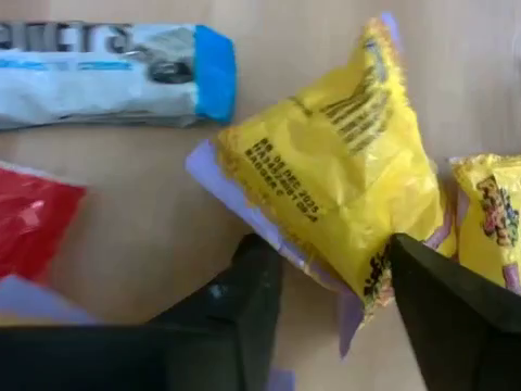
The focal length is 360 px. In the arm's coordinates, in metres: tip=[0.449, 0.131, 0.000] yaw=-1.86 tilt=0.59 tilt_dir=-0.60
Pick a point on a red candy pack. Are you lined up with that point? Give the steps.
Red candy pack: at (22, 202)
Where the gripper would land: (344, 252)
Offset right in the image: about -0.087 m
Offset up in the image: about 0.011 m
Image right, in the arm's axes = (cos(yaw), sin(yaw)) = (cos(-1.86), sin(-1.86)) = (-0.285, -0.958)
Image up, in the arm's axes = (-sin(yaw), cos(yaw)) = (0.958, -0.285)
Move = offset right * image right + offset up * image up = -0.087 * (-0.285, -0.958) + 0.011 * (0.958, -0.285) = (0.035, 0.080) m
Goal = tip + move = (0.449, 0.131) + (0.035, 0.080) = (0.484, 0.211) m
Length of the move = sqrt(0.035^2 + 0.080^2) = 0.087 m
Lined up (within 0.02 m)? 0.087 >= 0.02, so no
